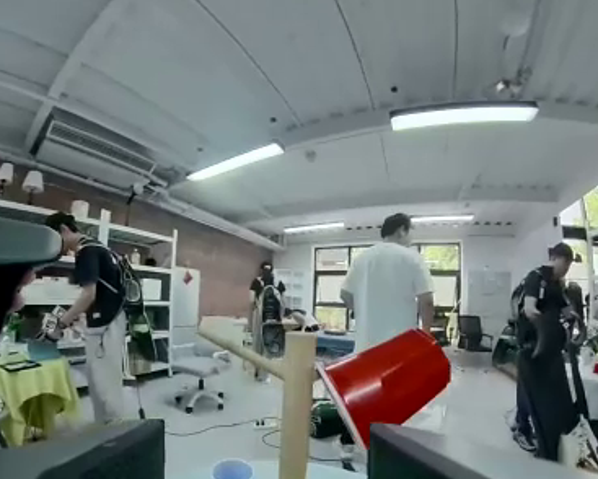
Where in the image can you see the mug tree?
[297, 413]

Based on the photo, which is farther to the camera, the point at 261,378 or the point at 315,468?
the point at 261,378

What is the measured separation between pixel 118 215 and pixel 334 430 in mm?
3790

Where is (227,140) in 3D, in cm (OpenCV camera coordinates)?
(-82.4, -121.4, 291.4)

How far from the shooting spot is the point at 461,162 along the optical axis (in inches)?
122.02

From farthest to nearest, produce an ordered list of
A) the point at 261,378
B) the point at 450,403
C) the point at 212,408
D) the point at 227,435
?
the point at 261,378
the point at 450,403
the point at 212,408
the point at 227,435

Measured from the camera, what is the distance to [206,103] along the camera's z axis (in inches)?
90.36

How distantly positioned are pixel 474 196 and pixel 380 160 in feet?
5.699

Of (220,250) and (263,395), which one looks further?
(220,250)

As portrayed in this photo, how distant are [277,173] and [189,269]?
6.373 ft

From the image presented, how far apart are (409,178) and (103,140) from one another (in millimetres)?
3959

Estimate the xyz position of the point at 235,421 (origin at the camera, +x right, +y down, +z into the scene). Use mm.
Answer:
(-542, 1613, 1761)

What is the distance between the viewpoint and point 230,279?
5312mm

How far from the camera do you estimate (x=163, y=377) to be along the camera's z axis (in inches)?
104.89

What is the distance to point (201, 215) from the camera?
4.201 m

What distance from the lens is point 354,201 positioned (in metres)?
4.438

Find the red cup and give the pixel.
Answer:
[383,383]

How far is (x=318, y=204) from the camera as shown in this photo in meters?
4.682

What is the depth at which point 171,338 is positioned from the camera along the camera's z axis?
2.877 meters
